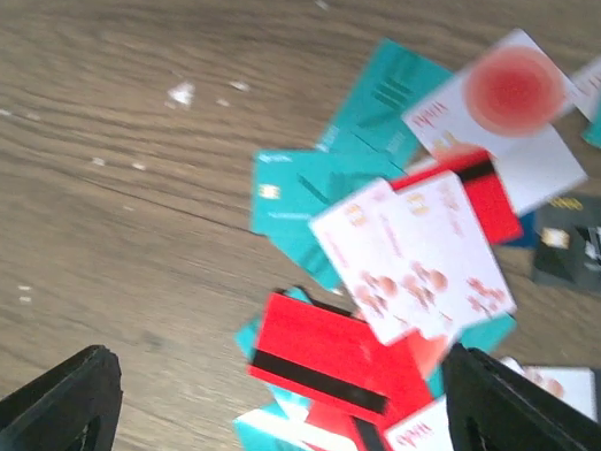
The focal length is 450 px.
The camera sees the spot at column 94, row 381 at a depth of 0.088 m.
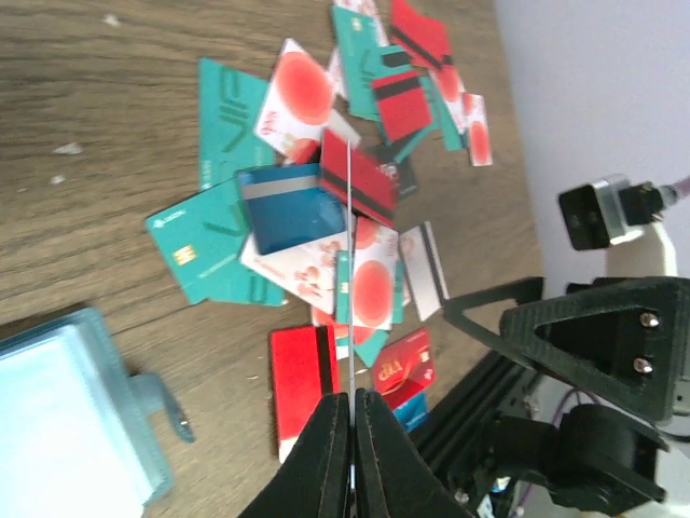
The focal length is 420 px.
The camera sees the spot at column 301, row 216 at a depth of 0.295 m.
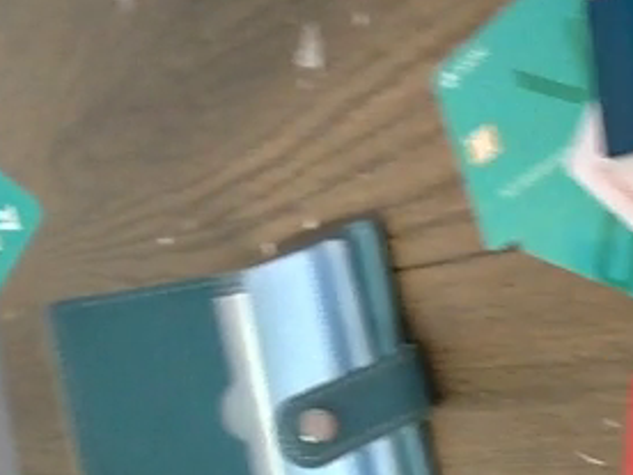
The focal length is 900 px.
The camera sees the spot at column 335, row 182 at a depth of 0.306 m.
